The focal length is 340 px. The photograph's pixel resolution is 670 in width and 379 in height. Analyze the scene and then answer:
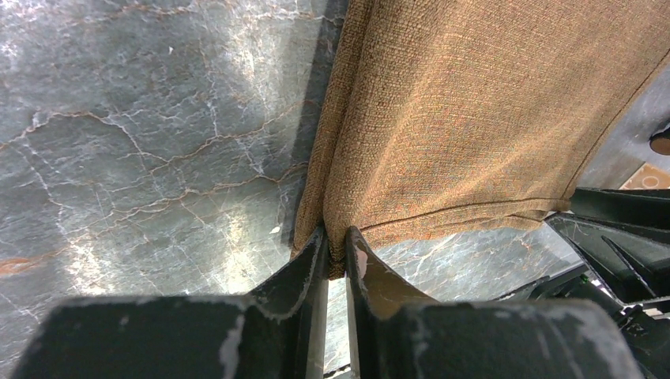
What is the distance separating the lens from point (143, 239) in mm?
120

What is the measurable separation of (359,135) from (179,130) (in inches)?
2.34

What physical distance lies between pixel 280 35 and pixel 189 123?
39mm

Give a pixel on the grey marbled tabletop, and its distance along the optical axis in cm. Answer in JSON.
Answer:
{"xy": [143, 134], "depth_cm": 10.0}

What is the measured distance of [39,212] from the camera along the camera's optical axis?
9.8 cm

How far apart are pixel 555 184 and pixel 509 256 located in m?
0.092

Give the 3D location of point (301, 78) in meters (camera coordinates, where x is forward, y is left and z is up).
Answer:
(0.115, 0.013, 0.038)

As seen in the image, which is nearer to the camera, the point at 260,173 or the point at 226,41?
the point at 226,41

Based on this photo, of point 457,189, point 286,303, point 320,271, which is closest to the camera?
point 286,303

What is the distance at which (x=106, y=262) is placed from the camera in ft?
0.386

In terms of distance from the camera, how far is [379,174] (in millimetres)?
147

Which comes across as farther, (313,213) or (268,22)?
(313,213)

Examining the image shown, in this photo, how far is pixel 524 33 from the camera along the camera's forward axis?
14.7 cm

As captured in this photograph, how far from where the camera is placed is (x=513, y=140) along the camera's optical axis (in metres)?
0.188

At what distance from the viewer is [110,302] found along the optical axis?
0.033 m

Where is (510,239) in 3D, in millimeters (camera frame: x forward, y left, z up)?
(295, -148, -42)

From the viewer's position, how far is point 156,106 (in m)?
0.098

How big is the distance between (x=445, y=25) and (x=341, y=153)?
0.059 meters

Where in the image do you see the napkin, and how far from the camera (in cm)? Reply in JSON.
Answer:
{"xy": [467, 118], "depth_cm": 15.9}
